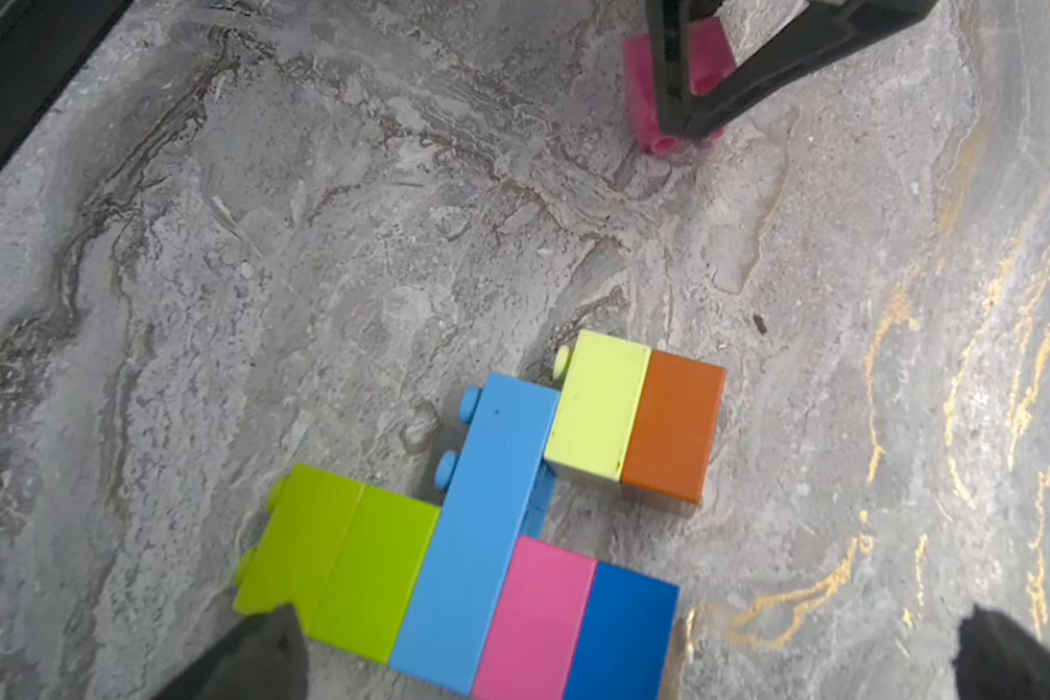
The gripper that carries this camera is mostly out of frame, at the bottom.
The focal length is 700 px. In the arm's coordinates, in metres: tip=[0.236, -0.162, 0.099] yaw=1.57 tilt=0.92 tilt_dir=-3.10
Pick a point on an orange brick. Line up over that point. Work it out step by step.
Orange brick: at (667, 460)
Where the gripper would land: (644, 642)
Gap right in the picture ≈ 0.007 m
Gap up in the picture ≈ 0.035 m
Picture right, in the arm's axes = (cos(yaw), sin(yaw)) = (cos(1.57), sin(1.57)) = (0.001, 1.000)
Picture up, in the arm's axes = (-sin(yaw), cos(yaw)) = (-1.000, 0.001)
Move = gap right × picture right + gap up × picture up = 0.007 × (0.001, 1.000) + 0.035 × (-1.000, 0.001) = (-0.035, 0.007) m
Goal = tip + move = (0.236, -0.162) + (-0.035, 0.007) = (0.201, -0.155) m
Distance to move = √((-0.035)² + 0.007²) = 0.036 m
Lined up before the move (within 0.02 m)? 0.036 ≥ 0.02, so no
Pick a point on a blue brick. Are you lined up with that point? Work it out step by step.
Blue brick: at (500, 464)
Where the gripper would land: (644, 642)
Gap right in the picture ≈ -0.033 m
Gap up in the picture ≈ 0.035 m
Picture right, in the arm's axes = (cos(yaw), sin(yaw)) = (cos(1.57), sin(1.57)) = (0.001, 1.000)
Picture up, in the arm's axes = (-sin(yaw), cos(yaw)) = (-1.000, 0.001)
Move = gap right × picture right + gap up × picture up = -0.033 × (0.001, 1.000) + 0.035 × (-1.000, 0.001) = (-0.035, -0.033) m
Goal = tip + move = (0.236, -0.162) + (-0.035, -0.033) = (0.201, -0.195) m
Distance to move = √((-0.035)² + (-0.033)²) = 0.048 m
Lined up (within 0.02 m)? 0.048 ≥ 0.02, so no
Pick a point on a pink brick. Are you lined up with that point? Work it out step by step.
Pink brick: at (534, 629)
Where the gripper would land: (644, 642)
Gap right in the picture ≈ -0.023 m
Gap up in the picture ≈ 0.002 m
Picture right, in the arm's axes = (cos(yaw), sin(yaw)) = (cos(1.57), sin(1.57)) = (0.001, 1.000)
Picture up, in the arm's axes = (-sin(yaw), cos(yaw)) = (-1.000, 0.001)
Move = gap right × picture right + gap up × picture up = -0.023 × (0.001, 1.000) + 0.002 × (-1.000, 0.001) = (-0.002, -0.023) m
Goal = tip + move = (0.236, -0.162) + (-0.002, -0.023) = (0.234, -0.185) m
Distance to move = √((-0.002)² + (-0.023)²) = 0.023 m
Lined up (within 0.02 m)? 0.023 ≥ 0.02, so no
